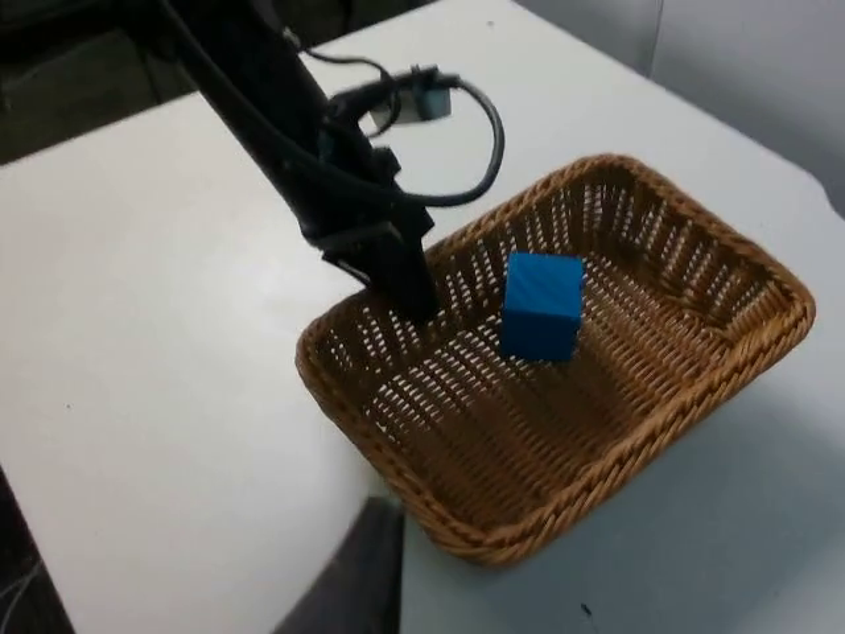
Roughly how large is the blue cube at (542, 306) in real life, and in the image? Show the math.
True size ≈ 7.6 cm
Edge pixels: (538, 359), (546, 255)
Size in the image = √((546 - 538)² + (359 - 255)²) = 104 px
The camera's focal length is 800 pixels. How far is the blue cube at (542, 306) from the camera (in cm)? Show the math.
Depth = focal length · true size / size in the image = 800 · 7.6 / 104 = 58.5 cm
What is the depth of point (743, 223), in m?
0.739
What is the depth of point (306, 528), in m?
0.521
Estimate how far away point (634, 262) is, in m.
0.641
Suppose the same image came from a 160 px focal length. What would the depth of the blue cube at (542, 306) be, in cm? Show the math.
Depth = focal length · true size / size in the image = 160 · 7.6 / 104 = 11.7 cm
